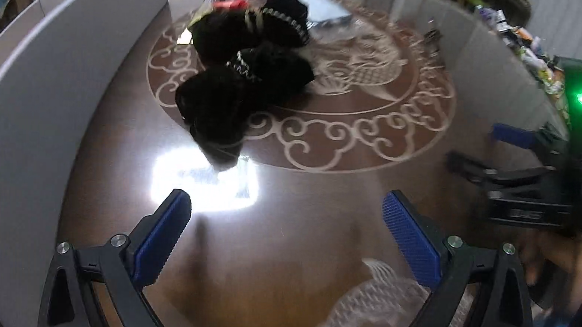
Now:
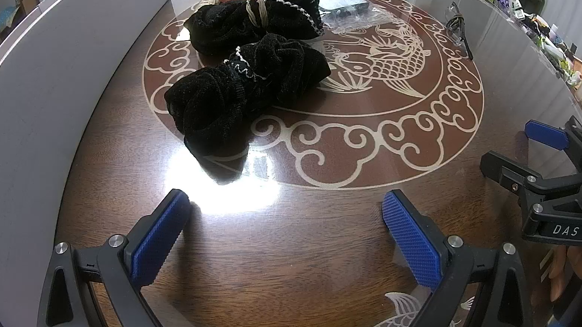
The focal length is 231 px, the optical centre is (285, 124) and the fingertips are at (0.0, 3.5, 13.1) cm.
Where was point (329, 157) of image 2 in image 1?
[313, 146]
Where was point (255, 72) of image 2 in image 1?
[254, 74]
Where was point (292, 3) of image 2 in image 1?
[286, 15]
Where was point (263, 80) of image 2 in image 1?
[260, 81]
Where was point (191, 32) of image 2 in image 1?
[194, 38]
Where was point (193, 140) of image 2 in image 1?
[197, 130]
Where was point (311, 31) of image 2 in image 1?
[299, 41]
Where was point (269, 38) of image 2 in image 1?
[266, 46]
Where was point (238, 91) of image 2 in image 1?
[240, 90]
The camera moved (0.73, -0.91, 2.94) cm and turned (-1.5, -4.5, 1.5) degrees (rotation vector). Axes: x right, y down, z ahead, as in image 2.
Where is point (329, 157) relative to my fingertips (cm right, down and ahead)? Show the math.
Match in image 1: (313, 146)
Lens distortion: small
With the camera's turn undone = (313, 146) rotated by (1.5, 4.5, -1.5) degrees = (332, 139)
Shift in y = 139 − 157 = -18 px
Pixels from centre = 139 − 124 = 15 px
Depth = (focal length × move down − pixels from centre × move ahead) ÷ shift = (231 × (-0.91) − 15 × 2.94) ÷ (-18) = (-210.21 − 44.1) ÷ (-18) = -254.31 ÷ (-18) = 14.1 cm
Right of the camera = (x − centre x) × depth ÷ focal length = (329 − 285) × 14.1 ÷ 231 = 2.7 cm
Down from the camera = (y − centre y) × depth ÷ focal length = (157 − 124) × 14.1 ÷ 231 = 2.0 cm
Offset = (right, down, depth) − fingertips = (2.7, 2.0, 14.1) − (0.0, 3.5, 13.1) = (2.7, -1.5, 1.0) cm
If I closed now, would that point be between the fingertips? maybe
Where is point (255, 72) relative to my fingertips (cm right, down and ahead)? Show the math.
Match in image 1: (254, 74)
Lens distortion: small
With the camera's turn undone = (254, 74) rotated by (1.5, 4.5, -1.5) degrees = (271, 69)
Shift in x = 271 − 255 = 16 px
Pixels from centre = 271 − 285 = -14 px
Depth = (focal length × move right − pixels from centre × move ahead) ÷ shift = (231 × 0.73 − (-14) × 2.94) ÷ 16 = (168.63 − (-41.16)) ÷ 16 = 209.79 ÷ 16 = 13.1 cm
Right of the camera = (x − centre x) × depth ÷ focal length = (255 − 285) × 13.1 ÷ 231 = -1.7 cm
Down from the camera = (y − centre y) × depth ÷ focal length = (72 − 124) × 13.1 ÷ 231 = -2.9 cm
Offset = (right, down, depth) − fingertips = (-1.7, -2.9, 13.1) − (0.0, 3.5, 13.1) = (-1.7, -6.4, 0.0) cm
If I closed now, would that point be between the fingertips? no
